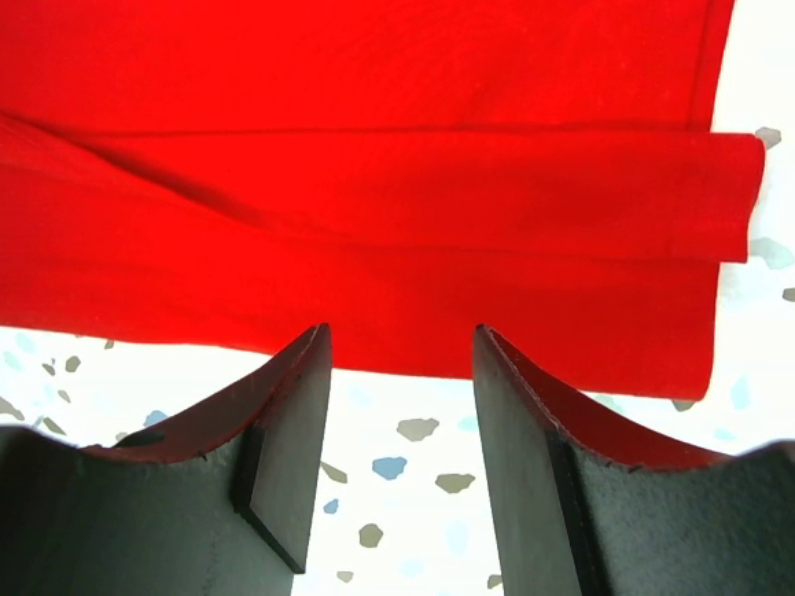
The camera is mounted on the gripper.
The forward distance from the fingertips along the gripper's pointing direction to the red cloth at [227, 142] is 12.2cm.
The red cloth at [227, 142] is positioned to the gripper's left.
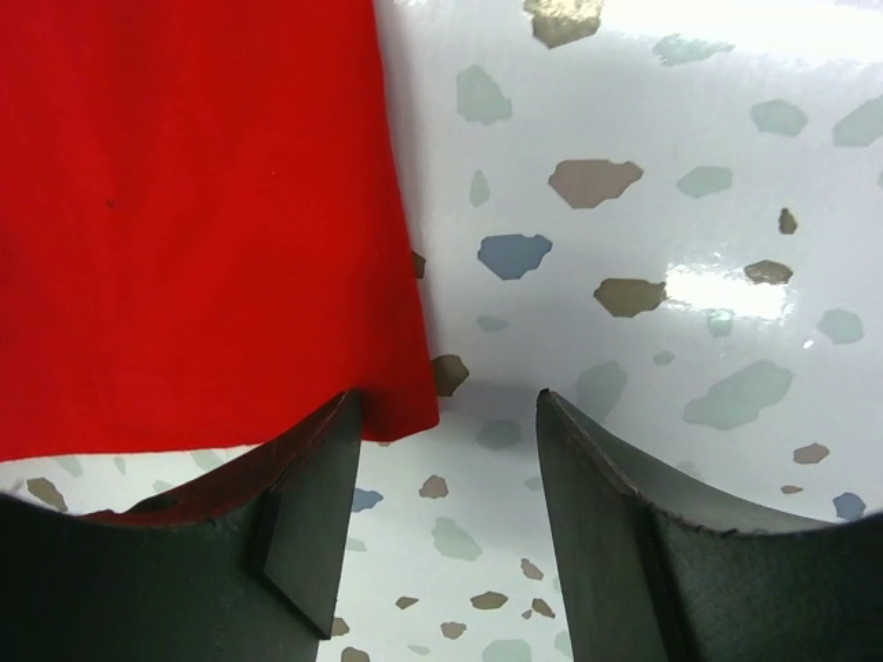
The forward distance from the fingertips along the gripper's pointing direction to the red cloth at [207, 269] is 3.4cm.
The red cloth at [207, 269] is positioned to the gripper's left.
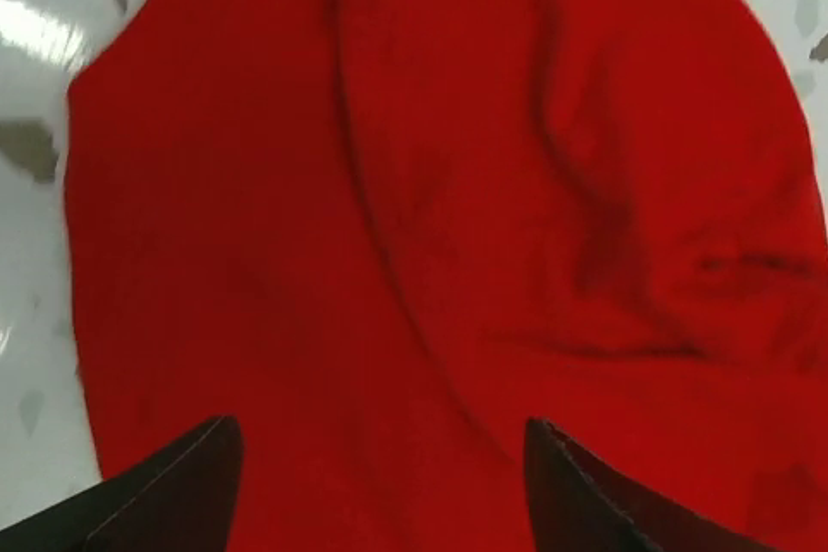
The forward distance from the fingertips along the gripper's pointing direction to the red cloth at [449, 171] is 11.1cm.
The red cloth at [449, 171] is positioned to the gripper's right.
